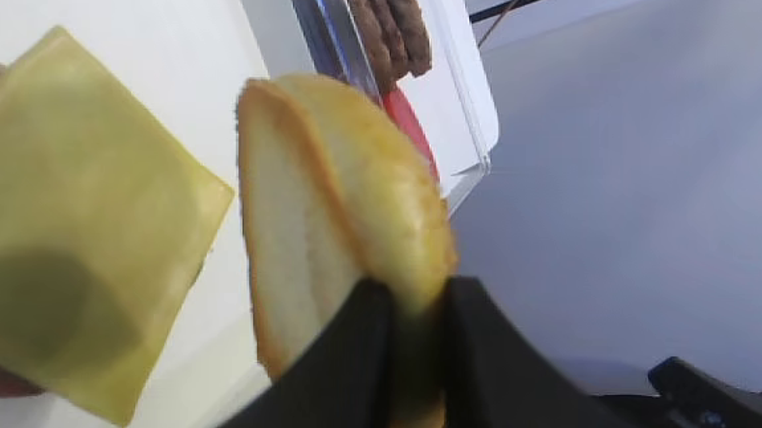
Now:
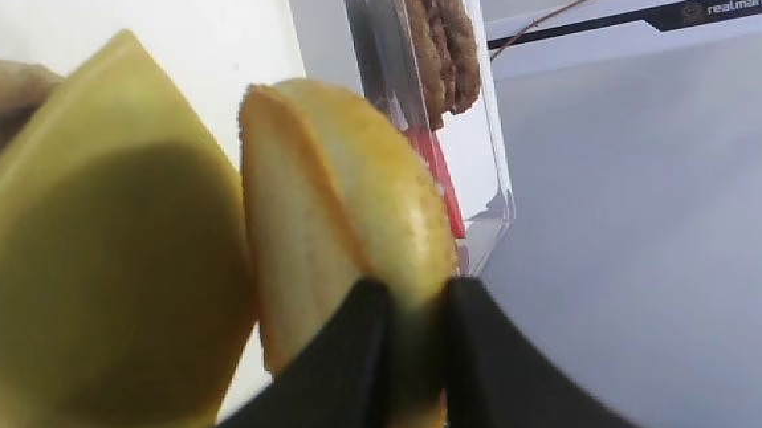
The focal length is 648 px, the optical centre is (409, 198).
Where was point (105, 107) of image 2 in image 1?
[44, 91]
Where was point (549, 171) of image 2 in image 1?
[575, 130]
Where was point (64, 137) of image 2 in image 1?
[10, 115]
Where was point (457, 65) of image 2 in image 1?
[404, 30]
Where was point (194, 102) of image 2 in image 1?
[152, 88]
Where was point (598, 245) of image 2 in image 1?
[633, 199]
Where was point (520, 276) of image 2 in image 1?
[558, 238]
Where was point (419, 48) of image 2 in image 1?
[358, 18]
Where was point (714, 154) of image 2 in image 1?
[742, 93]
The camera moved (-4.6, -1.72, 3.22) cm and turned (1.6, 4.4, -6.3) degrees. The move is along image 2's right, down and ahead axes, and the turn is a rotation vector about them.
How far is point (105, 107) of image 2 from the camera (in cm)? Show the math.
In image 1: (44, 91)
Lens distortion: small
Corrected for the turn = (44, 91) rotated by (-1.6, -4.4, 6.3) degrees = (-9, 61)
Disparity in x = -9 - 105 = -114 px
Pixels from centre = -9 - 409 = -418 px
Depth = (focal length · move right - pixels from centre · move ahead) / disparity = (648 · (-4.6) - (-418) · 3.22) / (-114) = (-2980.8 - (-1345.96)) / (-114) = -1634.84 / (-114) = 14.3 cm
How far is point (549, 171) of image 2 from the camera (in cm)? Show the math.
In image 1: (575, 130)
Lens distortion: small
Corrected for the turn = (575, 130) rotated by (-1.6, -4.4, 6.3) degrees = (528, 165)
Disparity in x = 528 - 549 = -21 px
Pixels from centre = 528 - 409 = 119 px
Depth = (focal length · move right - pixels from centre · move ahead) / disparity = (648 · (-4.6) - 119 · 3.22) / (-21) = (-2980.8 - 383.18) / (-21) = -3363.98 / (-21) = 160.2 cm
